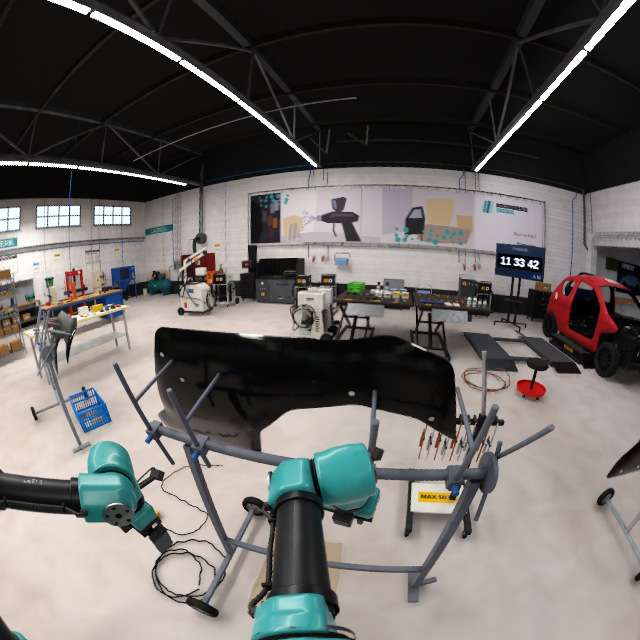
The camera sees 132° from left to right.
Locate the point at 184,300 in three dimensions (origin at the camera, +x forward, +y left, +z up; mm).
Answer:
(7091, 3780, 544)

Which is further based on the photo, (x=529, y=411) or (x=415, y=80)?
(x=415, y=80)

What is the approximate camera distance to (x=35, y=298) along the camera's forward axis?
19.697ft

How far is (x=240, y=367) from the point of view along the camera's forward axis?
100.4cm

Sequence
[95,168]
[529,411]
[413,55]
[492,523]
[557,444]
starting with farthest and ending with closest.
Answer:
1. [95,168]
2. [413,55]
3. [529,411]
4. [557,444]
5. [492,523]

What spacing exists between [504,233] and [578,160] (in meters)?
4.56

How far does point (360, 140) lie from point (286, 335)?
233.88 inches

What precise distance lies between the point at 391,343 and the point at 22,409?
4.55 meters

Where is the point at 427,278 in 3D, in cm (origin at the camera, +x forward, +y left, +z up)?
(815.6, -335.9, 129.7)

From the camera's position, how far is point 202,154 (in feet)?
29.38

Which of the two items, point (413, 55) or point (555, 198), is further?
point (555, 198)

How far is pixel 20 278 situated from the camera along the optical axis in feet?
17.41

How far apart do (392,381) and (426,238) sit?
8007 mm

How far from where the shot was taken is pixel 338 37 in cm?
324.4

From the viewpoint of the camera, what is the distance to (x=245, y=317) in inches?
274.70

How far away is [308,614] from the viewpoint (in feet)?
0.38

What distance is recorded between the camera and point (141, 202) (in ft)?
33.91

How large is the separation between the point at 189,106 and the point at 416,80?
5.89m

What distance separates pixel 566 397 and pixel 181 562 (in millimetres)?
4553

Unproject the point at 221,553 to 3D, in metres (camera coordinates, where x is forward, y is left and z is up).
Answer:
(1.194, 0.602, -1.428)

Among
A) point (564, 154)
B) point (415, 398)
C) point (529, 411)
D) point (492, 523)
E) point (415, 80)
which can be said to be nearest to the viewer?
point (415, 398)

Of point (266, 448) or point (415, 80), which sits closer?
point (266, 448)

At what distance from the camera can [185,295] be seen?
23.127 ft
